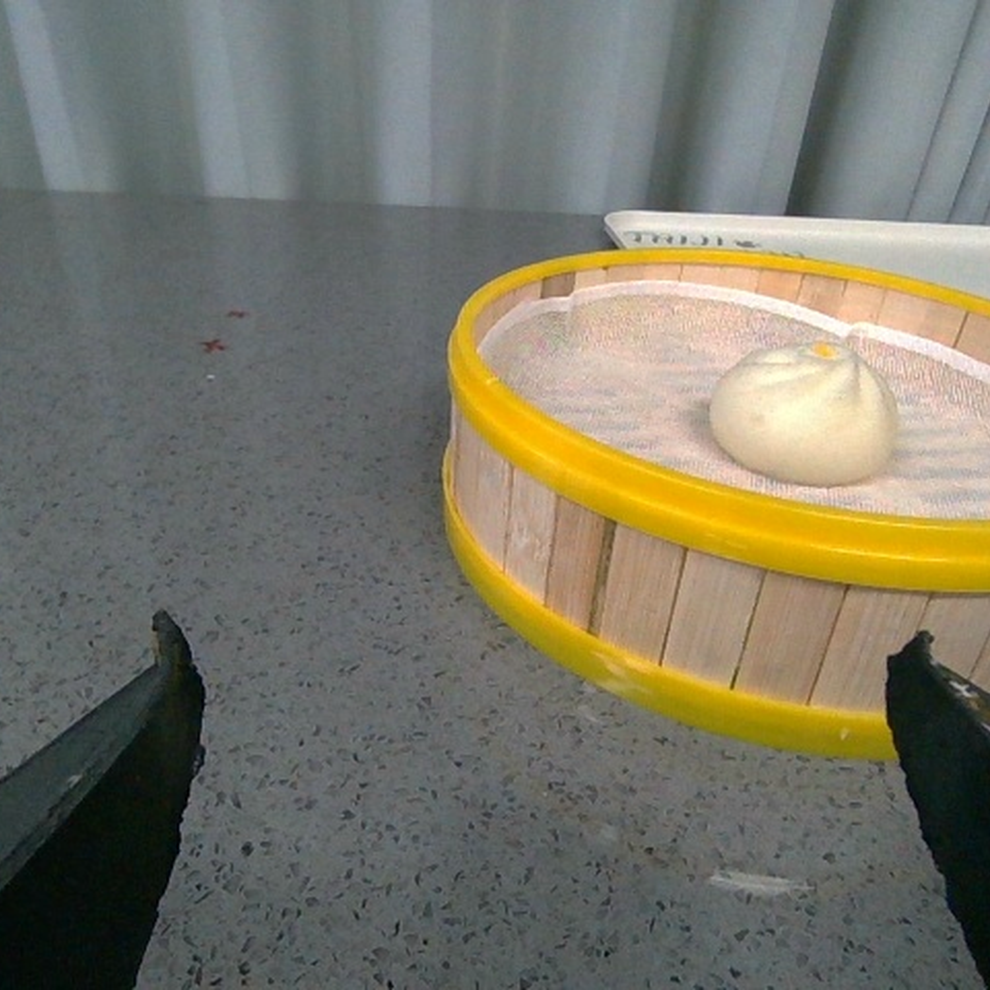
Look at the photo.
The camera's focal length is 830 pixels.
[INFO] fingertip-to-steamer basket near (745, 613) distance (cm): 10.4
